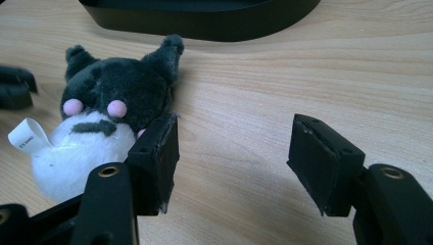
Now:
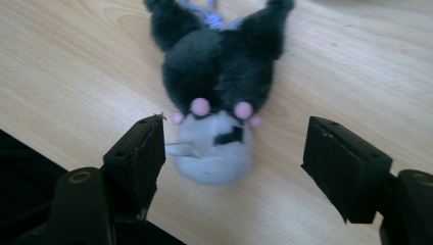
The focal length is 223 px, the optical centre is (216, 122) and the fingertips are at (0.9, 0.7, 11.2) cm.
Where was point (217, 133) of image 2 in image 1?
[78, 122]
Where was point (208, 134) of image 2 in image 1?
[69, 125]
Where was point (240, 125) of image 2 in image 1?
[113, 122]
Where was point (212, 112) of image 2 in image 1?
[84, 112]
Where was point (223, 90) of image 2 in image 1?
[98, 92]
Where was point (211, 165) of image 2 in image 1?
[59, 155]
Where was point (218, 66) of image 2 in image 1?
[97, 76]
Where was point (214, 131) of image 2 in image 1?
[76, 121]
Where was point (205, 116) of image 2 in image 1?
[75, 114]
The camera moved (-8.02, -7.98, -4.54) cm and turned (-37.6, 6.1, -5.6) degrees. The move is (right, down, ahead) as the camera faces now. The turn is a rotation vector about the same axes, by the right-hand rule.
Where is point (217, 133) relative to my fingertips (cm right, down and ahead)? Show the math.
Match in image 1: (78, 122)
Lens distortion: small
Without the rotation = (78, 122) rotated by (37.6, -6.1, 5.6) degrees = (1, -82)
Shift in x = 1 - 217 = -216 px
Pixels from centre = 1 - 216 = -215 px
Depth = (focal length * move right - pixels from centre * move ahead) / shift = (223 * (-8.02) - (-215) * (-4.54)) / (-216) = (-1788.46 - 976.1) / (-216) = -2764.56 / (-216) = 12.8 cm
Right of the camera = (x - centre x) * depth / focal length = (217 - 216) * 12.8 / 223 = 0.1 cm
Down from the camera = (y - centre y) * depth / focal length = (133 - 122) * 12.8 / 223 = 0.6 cm
From the fingertips = (right, down, depth) - fingertips = (0.1, 0.6, 12.8) - (0.9, 0.7, 11.2) = (-0.8, -0.1, 1.6) cm
Between the fingers? maybe
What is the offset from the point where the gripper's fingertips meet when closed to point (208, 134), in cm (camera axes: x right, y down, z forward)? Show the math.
Match in image 1: (69, 125)
Lens distortion: small
Without the rotation = (69, 125) rotated by (37.6, -6.1, 5.6) degrees = (-11, -79)
Shift in x = -11 - 208 = -219 px
Pixels from centre = -11 - 216 = -227 px
Depth = (focal length * move right - pixels from centre * move ahead) / shift = (223 * (-8.02) - (-227) * (-4.54)) / (-219) = (-1788.46 - 1030.58) / (-219) = -2819.04 / (-219) = 12.9 cm
Right of the camera = (x - centre x) * depth / focal length = (208 - 216) * 12.9 / 223 = -0.5 cm
Down from the camera = (y - centre y) * depth / focal length = (134 - 122) * 12.9 / 223 = 0.7 cm
From the fingertips = (right, down, depth) - fingertips = (-0.5, 0.7, 12.9) - (0.9, 0.7, 11.2) = (-1.4, 0.0, 1.7) cm
Between the fingers? no
